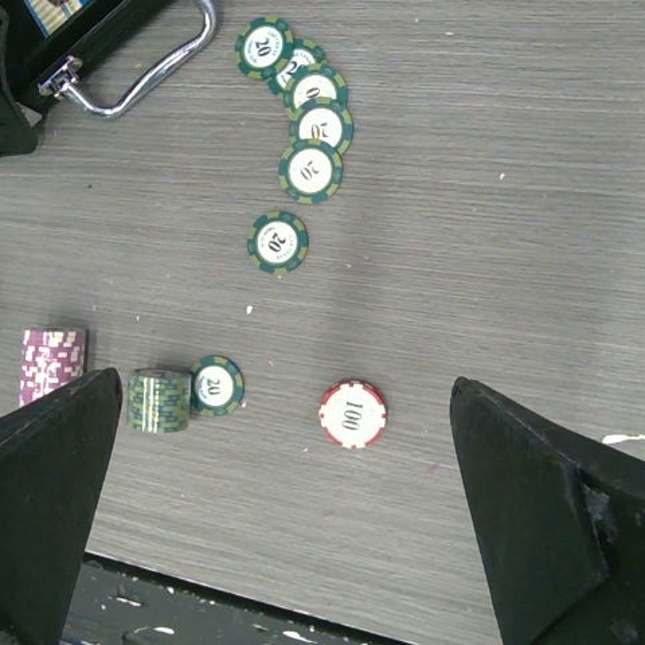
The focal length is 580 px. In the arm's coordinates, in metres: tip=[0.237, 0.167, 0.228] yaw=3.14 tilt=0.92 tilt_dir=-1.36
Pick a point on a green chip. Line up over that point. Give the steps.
Green chip: at (311, 171)
Spot straight below the gripper: (384, 356)
Gap right in the picture ≈ -0.044 m
Gap up in the picture ≈ 0.115 m
Picture right, in the arm's axes = (cos(yaw), sin(yaw)) = (cos(3.14), sin(3.14)) = (-1.000, 0.002)
Picture up, in the arm's axes = (-sin(yaw), cos(yaw)) = (-0.002, -1.000)
Move = gap right × picture right + gap up × picture up = -0.044 × (-1.000, 0.002) + 0.115 × (-0.002, -1.000) = (0.044, -0.115) m
New position = tip + move = (0.237, 0.167) + (0.044, -0.115) = (0.281, 0.052) m
Distance to move = √(0.044² + (-0.115)²) = 0.123 m
Already lined up (within 0.02 m)? 0.123 ≥ 0.02, so no
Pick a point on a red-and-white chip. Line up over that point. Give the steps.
Red-and-white chip: at (354, 410)
Spot straight below the gripper: (384, 356)
Gap right in the picture ≈ -0.017 m
Gap up in the picture ≈ -0.033 m
Picture right, in the arm's axes = (cos(yaw), sin(yaw)) = (cos(3.14), sin(3.14)) = (-1.000, 0.002)
Picture up, in the arm's axes = (-sin(yaw), cos(yaw)) = (-0.002, -1.000)
Move = gap right × picture right + gap up × picture up = -0.017 × (-1.000, 0.002) + (-0.033) × (-0.002, -1.000) = (0.017, 0.033) m
New position = tip + move = (0.237, 0.167) + (0.017, 0.033) = (0.254, 0.200) m
Distance to move = √(0.017² + 0.033²) = 0.037 m
Already lined up (within 0.02 m)? 0.037 ≥ 0.02, so no
